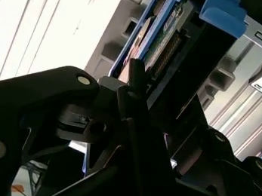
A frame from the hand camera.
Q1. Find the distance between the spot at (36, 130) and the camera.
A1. Roughly 10 cm

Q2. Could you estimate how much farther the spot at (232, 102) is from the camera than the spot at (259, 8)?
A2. Roughly 23 cm

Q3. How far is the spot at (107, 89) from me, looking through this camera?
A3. Roughly 12 cm

